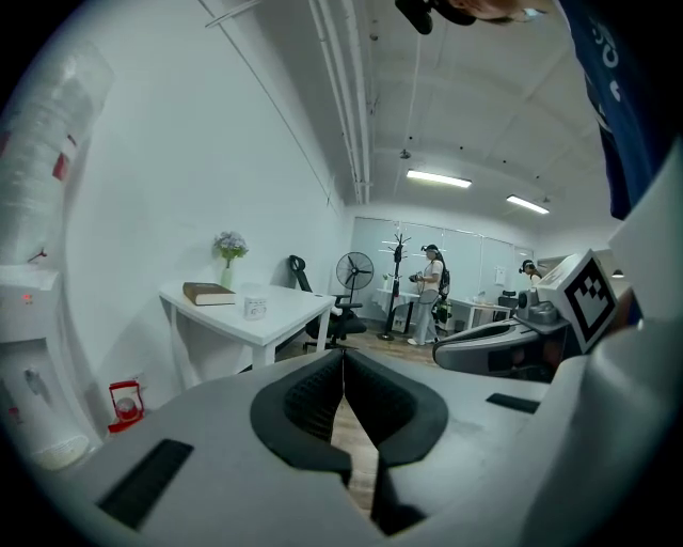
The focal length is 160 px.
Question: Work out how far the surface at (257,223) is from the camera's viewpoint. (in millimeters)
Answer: Depth: 1102 millimeters.

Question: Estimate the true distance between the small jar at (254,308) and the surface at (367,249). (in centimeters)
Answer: Around 348.6 centimeters, point to point.

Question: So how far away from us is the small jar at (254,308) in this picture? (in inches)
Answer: I'd estimate 18.4 inches.

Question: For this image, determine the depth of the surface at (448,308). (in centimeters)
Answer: Looks like 327.5 centimeters.

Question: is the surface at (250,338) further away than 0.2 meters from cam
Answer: yes

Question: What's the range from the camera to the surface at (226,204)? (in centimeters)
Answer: The depth is 78.7 centimeters.

